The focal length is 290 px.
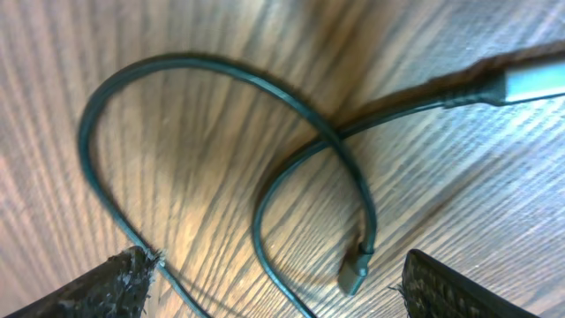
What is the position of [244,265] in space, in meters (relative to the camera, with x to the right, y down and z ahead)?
(-0.020, 0.060, 0.158)

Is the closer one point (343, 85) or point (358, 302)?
point (343, 85)

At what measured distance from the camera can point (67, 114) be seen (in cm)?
12.1

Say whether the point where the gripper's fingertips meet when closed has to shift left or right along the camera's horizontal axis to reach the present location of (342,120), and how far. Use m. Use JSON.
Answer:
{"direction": "right", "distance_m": 0.022}

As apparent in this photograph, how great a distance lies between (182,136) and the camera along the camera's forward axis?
0.12 m

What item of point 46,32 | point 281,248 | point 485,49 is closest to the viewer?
point 485,49

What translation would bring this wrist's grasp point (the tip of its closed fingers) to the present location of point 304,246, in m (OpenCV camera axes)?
(0.012, 0.009, 0.046)

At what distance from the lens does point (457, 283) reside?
6.9 cm

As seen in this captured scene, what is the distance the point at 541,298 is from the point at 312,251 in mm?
109

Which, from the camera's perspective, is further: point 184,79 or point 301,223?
point 301,223

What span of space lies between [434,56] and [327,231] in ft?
0.28

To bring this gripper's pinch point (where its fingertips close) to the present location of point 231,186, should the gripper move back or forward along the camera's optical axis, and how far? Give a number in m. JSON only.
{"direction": "forward", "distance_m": 0.033}

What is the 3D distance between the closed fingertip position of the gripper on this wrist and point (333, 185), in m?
0.04

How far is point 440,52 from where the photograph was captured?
0.08 m

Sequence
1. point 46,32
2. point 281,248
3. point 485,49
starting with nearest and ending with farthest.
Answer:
point 485,49 < point 46,32 < point 281,248

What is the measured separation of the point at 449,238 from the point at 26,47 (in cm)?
18.6

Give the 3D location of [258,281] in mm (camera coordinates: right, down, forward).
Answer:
(-13, 71, 165)

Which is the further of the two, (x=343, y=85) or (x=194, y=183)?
(x=194, y=183)

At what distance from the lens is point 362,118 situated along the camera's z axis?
9.9 cm

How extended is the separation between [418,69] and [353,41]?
22mm

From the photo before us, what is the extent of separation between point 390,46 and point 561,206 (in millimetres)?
90

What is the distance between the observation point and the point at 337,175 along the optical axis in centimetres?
11.4

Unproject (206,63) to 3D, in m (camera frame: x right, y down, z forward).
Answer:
(-0.025, -0.032, 0.097)

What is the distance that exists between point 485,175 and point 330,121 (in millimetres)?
60

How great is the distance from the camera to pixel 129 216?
15.2 centimetres

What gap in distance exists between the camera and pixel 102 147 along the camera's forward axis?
12.8 centimetres

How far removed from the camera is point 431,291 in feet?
0.25
